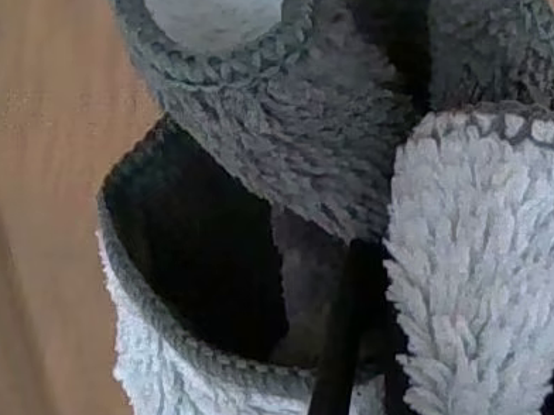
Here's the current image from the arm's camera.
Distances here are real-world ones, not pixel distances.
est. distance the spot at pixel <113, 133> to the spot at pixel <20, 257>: 10 centimeters
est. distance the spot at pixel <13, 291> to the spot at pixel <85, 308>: 4 centimeters
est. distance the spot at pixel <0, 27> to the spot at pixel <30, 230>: 11 centimeters
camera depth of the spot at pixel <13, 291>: 48 centimeters
